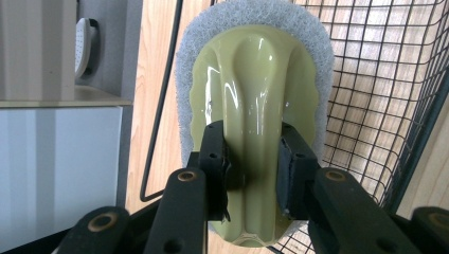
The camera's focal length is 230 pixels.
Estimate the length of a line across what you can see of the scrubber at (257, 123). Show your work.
True span ≈ 7.9 cm
Opposite edges: (180, 123), (325, 123)
Apparent span = 325 − 180 = 145 px
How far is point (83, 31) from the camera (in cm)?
155.5
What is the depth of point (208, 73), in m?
0.097
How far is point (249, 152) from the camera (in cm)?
8.8
